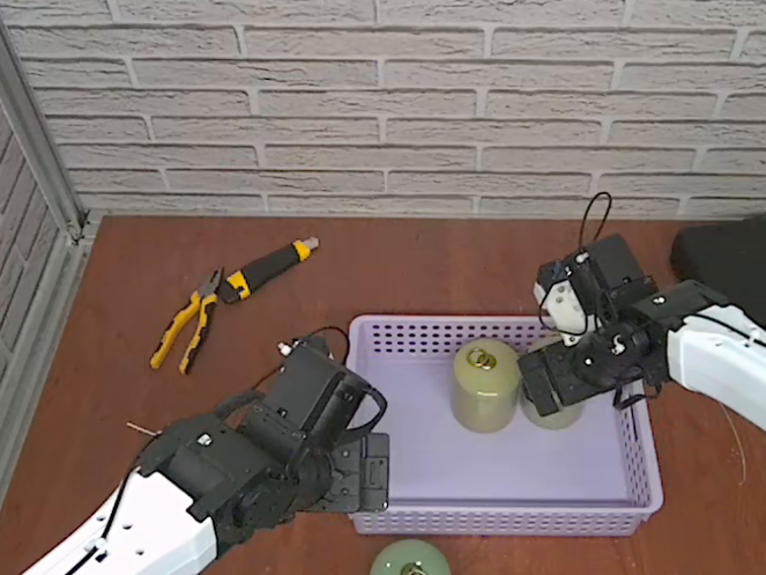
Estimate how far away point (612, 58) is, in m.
1.064
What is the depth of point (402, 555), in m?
0.824
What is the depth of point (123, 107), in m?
1.123
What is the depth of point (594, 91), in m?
1.101
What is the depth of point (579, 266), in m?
0.774
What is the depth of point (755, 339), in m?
0.627
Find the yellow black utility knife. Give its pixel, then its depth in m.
(238, 285), 1.128 m
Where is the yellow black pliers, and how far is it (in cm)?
(203, 297), 111.4 cm
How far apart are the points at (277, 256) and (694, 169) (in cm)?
60.8
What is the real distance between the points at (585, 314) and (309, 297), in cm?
48.8
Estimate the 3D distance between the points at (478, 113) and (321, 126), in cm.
21.6
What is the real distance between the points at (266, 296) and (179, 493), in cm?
64.6
